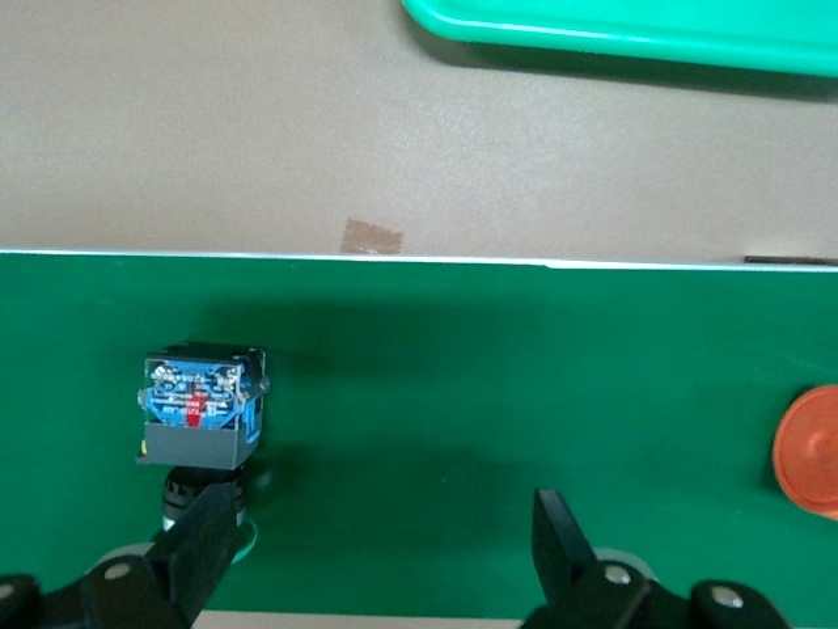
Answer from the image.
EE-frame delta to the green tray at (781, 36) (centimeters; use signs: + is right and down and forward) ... [18.0, -18.2, 9.2]
